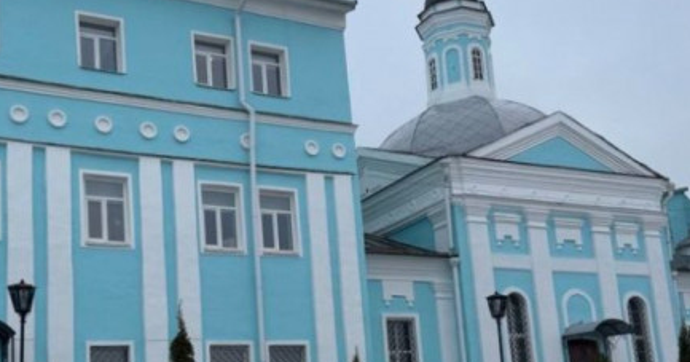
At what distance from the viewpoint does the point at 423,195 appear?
91.6 feet

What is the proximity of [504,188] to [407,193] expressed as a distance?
237 centimetres

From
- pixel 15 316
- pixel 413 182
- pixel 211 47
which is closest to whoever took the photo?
pixel 15 316

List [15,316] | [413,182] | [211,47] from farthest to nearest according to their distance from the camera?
[413,182] > [211,47] > [15,316]

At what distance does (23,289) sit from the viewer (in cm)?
1657

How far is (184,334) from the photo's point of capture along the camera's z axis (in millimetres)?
17105

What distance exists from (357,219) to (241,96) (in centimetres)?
339

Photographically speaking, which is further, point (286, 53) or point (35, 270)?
point (286, 53)

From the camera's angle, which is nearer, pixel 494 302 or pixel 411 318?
pixel 494 302

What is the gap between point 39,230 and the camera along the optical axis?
66.5 ft

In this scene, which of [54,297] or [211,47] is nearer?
[54,297]

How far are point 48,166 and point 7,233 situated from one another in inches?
56.6

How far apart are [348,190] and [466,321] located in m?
4.45

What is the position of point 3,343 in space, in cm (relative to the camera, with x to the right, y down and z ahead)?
(-552, 263, 1944)

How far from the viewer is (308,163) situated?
2369 centimetres

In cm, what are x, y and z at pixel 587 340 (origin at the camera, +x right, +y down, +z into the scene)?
(563, 370, 2790)

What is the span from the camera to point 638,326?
95.9 ft

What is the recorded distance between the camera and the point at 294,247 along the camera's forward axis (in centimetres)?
2319

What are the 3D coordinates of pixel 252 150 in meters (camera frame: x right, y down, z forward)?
(-1.77, -0.58, 22.92)

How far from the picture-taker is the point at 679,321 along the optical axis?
2977 cm

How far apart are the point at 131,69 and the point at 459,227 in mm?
8556

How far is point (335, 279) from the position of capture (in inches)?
917

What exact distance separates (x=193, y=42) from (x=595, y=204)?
11095 mm
